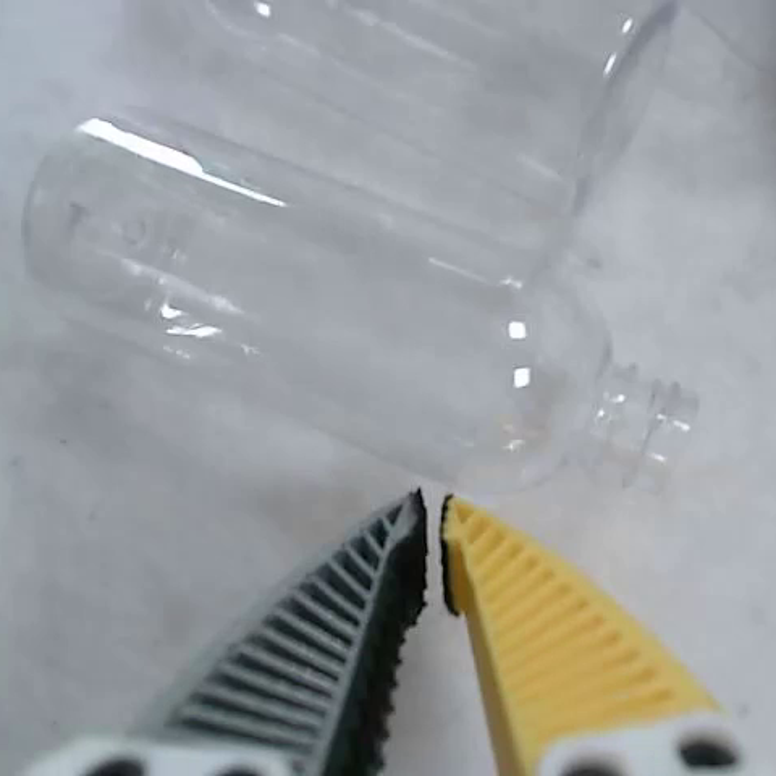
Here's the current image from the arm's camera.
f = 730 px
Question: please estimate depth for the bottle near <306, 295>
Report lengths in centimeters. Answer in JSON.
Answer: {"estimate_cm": 14.9}

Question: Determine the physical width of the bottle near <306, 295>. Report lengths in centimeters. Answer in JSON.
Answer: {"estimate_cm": 4.7}

